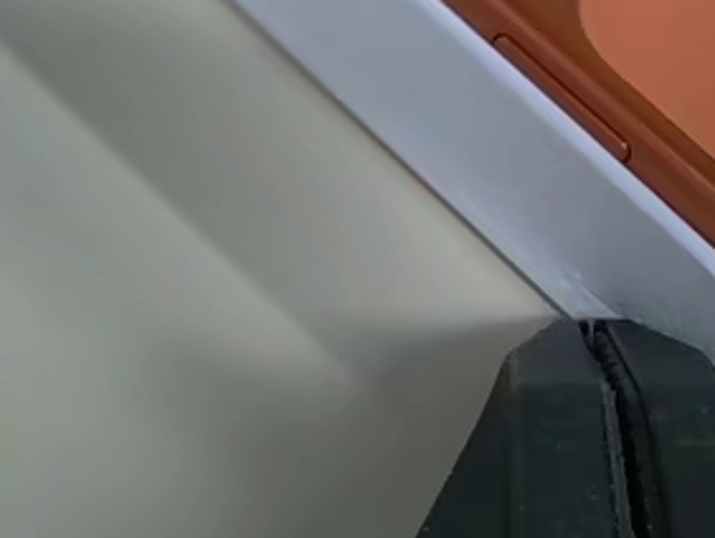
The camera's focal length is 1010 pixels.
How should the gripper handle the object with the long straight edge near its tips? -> Close on it gently and keep the grip light so the edge and surface don't get dented or scratched.
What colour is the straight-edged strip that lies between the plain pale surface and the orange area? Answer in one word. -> White
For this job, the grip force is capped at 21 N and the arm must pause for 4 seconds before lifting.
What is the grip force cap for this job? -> The grip force is capped at 21 N.
Calculate the distance from the white box @ (447, 120) to the spot at pixel (219, 392). Answer in mm. -> About 34 mm.
How much distance lies between the spot at pixel (708, 493) and the spot at pixel (373, 298), point to point in mm? -> About 43 mm.
Which is closer: the spot at pixel (708, 493), the spot at pixel (153, 41)? -> The spot at pixel (708, 493).
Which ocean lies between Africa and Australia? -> The Indian Ocean lies between Africa and Australia.
Which one is less deep in the scene, the spot at pixel (450, 485) or the spot at pixel (204, 3)? -> The spot at pixel (450, 485).
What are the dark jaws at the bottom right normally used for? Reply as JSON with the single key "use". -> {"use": "grasping and holding objects"}
